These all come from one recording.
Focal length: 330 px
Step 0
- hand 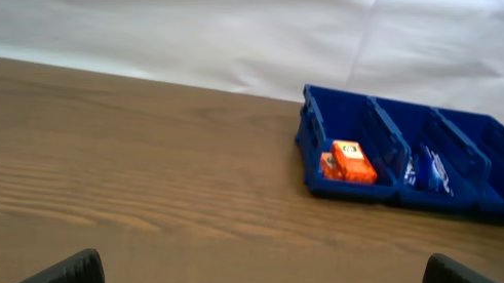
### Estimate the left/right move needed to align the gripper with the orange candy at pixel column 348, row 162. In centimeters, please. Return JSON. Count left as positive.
{"left_cm": -8.9}

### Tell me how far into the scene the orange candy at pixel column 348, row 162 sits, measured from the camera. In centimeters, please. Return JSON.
{"value_cm": 38.6}

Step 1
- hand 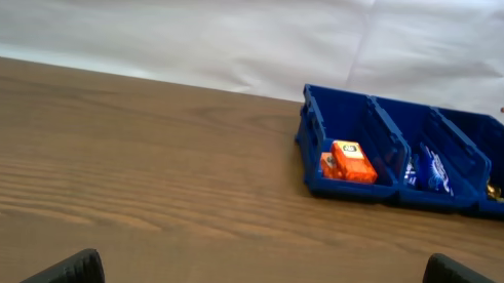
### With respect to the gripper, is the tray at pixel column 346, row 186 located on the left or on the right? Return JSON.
{"value": "right"}

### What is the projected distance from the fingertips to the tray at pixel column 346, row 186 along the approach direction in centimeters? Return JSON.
{"value_cm": 25.0}

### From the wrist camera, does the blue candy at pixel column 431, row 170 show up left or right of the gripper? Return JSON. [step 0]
{"value": "right"}

